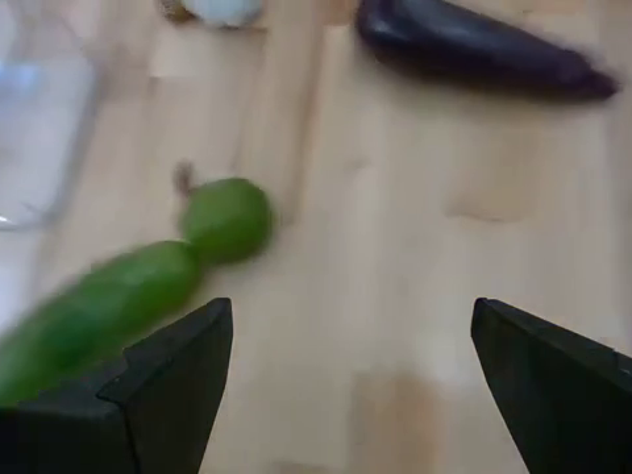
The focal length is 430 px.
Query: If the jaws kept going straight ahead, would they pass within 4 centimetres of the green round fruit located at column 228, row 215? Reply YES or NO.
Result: NO.
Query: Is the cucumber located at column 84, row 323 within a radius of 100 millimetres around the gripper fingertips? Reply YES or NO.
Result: NO.
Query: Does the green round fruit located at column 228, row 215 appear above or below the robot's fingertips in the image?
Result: Above.
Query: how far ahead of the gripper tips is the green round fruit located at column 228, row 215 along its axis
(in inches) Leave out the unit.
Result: 4.7
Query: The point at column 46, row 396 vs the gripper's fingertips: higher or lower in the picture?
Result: Lower.
